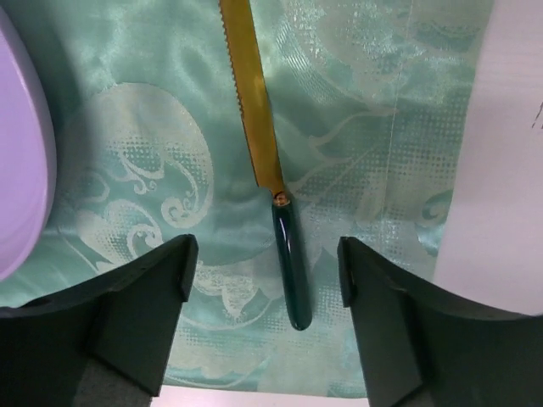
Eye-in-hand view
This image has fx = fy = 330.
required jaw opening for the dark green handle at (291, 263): 1.2 centimeters
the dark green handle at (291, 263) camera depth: 17.1 centimeters
